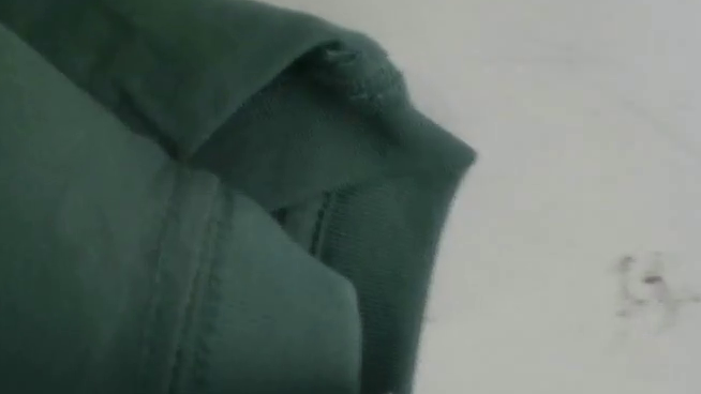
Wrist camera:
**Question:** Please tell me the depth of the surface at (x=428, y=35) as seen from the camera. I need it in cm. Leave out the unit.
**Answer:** 17.2

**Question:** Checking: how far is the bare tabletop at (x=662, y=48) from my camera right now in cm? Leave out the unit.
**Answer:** 17.4

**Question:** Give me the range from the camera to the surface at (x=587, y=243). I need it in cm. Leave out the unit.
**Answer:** 18.2

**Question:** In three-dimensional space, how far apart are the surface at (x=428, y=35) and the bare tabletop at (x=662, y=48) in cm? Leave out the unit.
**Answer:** 4.0

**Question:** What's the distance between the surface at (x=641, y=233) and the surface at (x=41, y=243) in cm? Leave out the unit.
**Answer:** 10.7

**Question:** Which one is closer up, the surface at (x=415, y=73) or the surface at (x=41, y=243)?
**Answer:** surface at (x=41, y=243)

